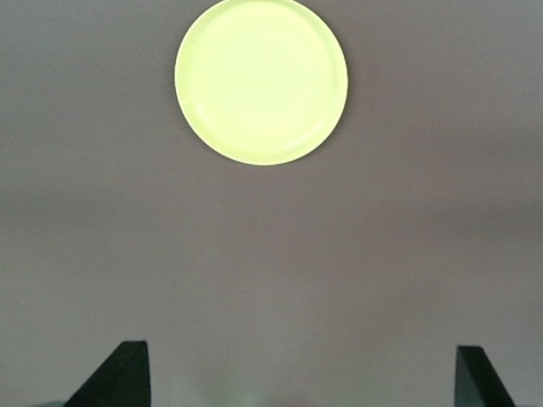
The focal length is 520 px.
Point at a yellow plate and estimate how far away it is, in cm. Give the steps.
Location: (260, 69)
Endpoints: (175, 79), (347, 79)
Size in pixels = 347 - 175 = 172 px
True size ≈ 18.5 cm
Distance = focal length * true size / size in pixels = 520 * 18.5 / 172 = 55.9 cm
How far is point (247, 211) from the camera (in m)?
0.620
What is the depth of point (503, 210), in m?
0.632
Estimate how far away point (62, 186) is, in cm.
60.1
